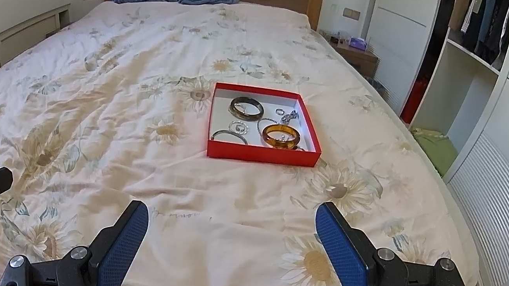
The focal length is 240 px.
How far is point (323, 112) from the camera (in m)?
0.563
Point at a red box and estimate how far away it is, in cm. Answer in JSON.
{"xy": [273, 99], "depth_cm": 57.5}
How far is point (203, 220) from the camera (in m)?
0.317
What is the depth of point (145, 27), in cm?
107.6
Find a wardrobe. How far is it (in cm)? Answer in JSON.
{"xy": [401, 26], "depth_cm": 131.3}
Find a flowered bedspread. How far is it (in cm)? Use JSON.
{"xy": [97, 118], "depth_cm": 47.8}
